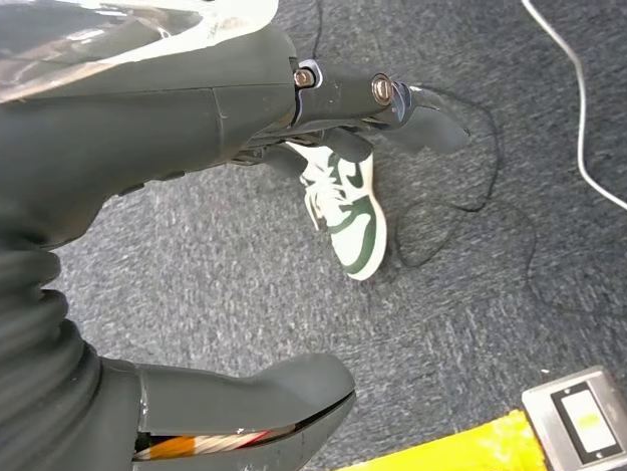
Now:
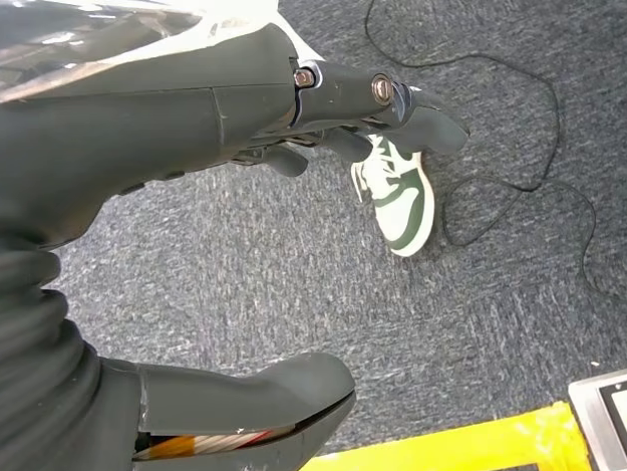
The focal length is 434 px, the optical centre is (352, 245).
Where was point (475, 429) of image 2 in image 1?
[438, 443]
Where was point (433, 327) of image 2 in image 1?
[393, 347]
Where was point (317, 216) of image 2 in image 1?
[276, 246]
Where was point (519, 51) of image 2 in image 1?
[458, 82]
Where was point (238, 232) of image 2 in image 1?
[199, 266]
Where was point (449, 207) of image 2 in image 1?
[402, 230]
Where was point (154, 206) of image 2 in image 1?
[113, 244]
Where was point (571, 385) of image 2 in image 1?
[524, 393]
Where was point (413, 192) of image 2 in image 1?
[365, 218]
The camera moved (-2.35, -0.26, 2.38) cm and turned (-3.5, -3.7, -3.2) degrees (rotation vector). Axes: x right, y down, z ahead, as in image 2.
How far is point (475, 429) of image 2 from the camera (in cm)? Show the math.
In image 1: (438, 443)
Lens distortion: small
Without the rotation = (438, 443) rotated by (3.5, 3.7, 3.2) degrees = (454, 419)
Shift in x = 454 - 475 = -21 px
Pixels from centre = 454 - 352 = 102 px
Depth = (focal length * move right - pixels from centre * move ahead) / shift = (434 * (-2.35) - 102 * 2.38) / (-21) = (-1019.9 - 242.76) / (-21) = -1262.66 / (-21) = 60.1 cm
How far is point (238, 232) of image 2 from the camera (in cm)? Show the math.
In image 1: (199, 266)
Lens distortion: small
Without the rotation = (199, 266) rotated by (3.5, 3.7, 3.2) degrees = (230, 232)
Shift in x = 230 - 238 = -8 px, too small to triangulate
Depth by eye ~ 83.0 cm
